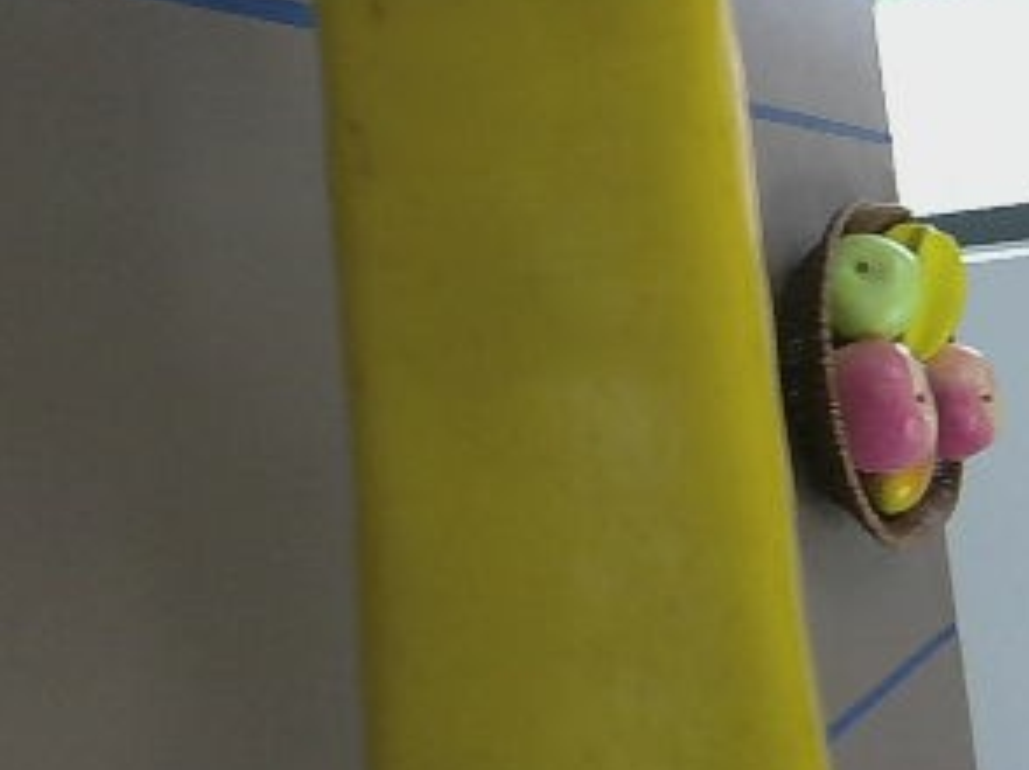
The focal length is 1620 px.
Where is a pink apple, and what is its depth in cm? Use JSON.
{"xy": [883, 393], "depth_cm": 101.8}
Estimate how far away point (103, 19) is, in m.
0.524
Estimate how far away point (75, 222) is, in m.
0.501
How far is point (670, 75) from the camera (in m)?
0.136
